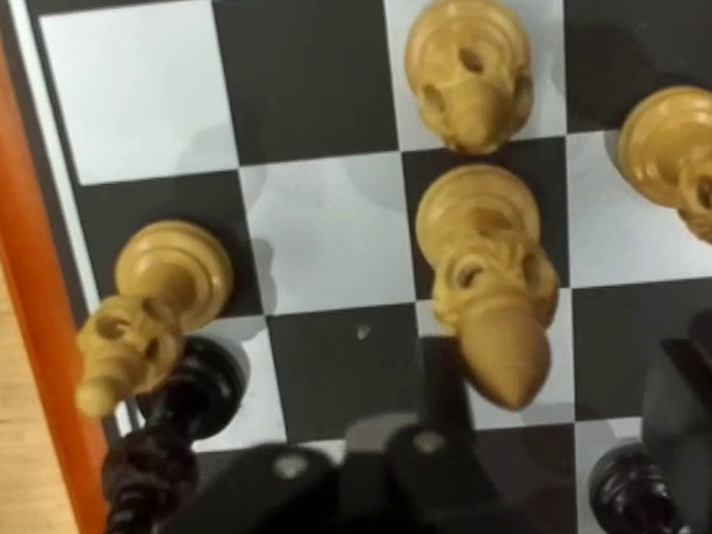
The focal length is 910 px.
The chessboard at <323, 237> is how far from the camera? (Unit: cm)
about 22.9 centimeters
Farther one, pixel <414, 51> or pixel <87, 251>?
pixel <87, 251>
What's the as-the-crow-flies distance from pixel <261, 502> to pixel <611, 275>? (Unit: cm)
about 14.1 centimeters
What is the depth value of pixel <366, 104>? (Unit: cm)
about 21.7 centimeters
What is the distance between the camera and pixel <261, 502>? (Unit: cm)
about 10.9 centimeters
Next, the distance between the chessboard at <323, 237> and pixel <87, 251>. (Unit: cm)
about 6.1 centimeters
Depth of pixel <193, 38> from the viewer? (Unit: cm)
about 21.6 centimeters
